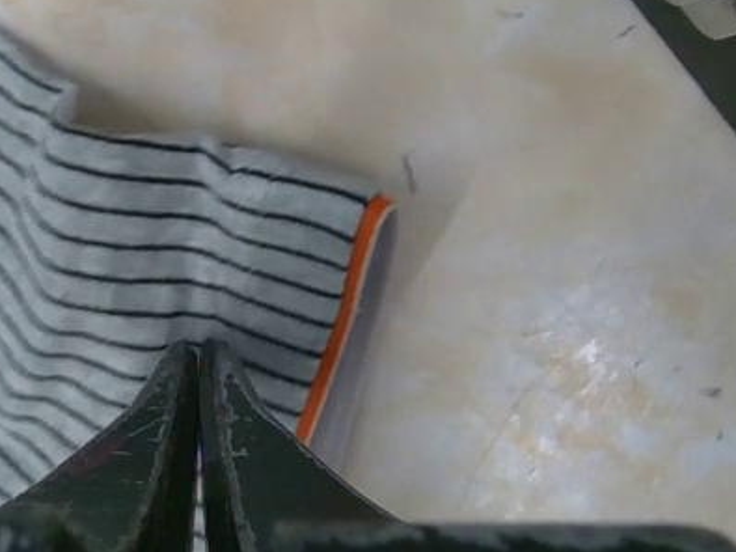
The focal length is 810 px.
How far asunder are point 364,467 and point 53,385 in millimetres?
64

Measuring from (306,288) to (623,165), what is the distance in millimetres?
60

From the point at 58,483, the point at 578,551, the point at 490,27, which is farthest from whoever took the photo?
the point at 490,27

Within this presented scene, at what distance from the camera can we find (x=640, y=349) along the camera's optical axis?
0.513 feet

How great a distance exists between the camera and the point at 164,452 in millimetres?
91

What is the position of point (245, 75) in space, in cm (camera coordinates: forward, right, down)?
(14.9, -2.3, -3.8)

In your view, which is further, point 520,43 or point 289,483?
point 520,43

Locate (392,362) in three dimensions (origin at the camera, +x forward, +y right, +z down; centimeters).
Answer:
(15.8, 0.4, 1.6)

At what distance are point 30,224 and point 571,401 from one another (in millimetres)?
108

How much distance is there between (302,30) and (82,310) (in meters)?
0.07

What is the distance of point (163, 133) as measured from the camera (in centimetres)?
14.8

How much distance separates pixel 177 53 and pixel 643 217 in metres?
0.09

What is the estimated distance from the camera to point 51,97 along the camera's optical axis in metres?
0.15

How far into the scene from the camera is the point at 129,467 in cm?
8.6

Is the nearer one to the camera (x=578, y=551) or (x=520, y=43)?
(x=578, y=551)

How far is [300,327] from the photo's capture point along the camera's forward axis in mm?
153

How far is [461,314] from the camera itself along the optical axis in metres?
0.16

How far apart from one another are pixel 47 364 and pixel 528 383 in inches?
3.67

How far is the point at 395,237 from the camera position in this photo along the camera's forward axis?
0.15 meters

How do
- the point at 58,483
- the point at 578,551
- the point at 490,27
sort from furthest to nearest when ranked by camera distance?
the point at 490,27 → the point at 58,483 → the point at 578,551

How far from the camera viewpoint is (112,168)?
0.15 metres

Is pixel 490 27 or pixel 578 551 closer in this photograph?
pixel 578 551

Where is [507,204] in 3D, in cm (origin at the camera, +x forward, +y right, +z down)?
(15.2, 2.4, -1.3)
